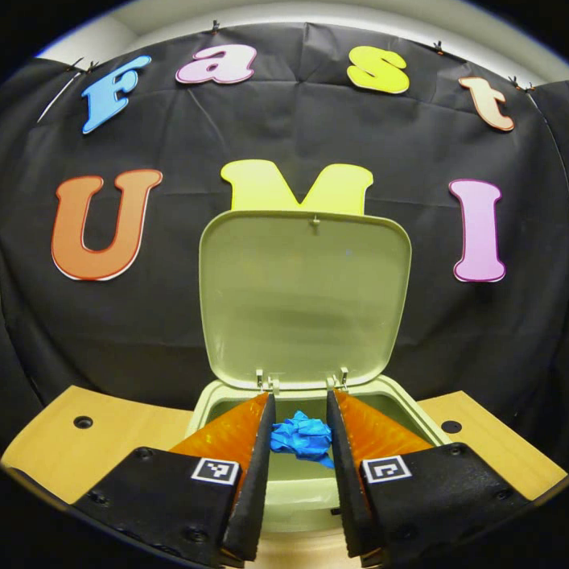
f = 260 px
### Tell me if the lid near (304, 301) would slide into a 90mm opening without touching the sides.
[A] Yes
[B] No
[B]

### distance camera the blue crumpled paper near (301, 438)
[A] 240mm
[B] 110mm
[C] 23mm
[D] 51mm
[B]

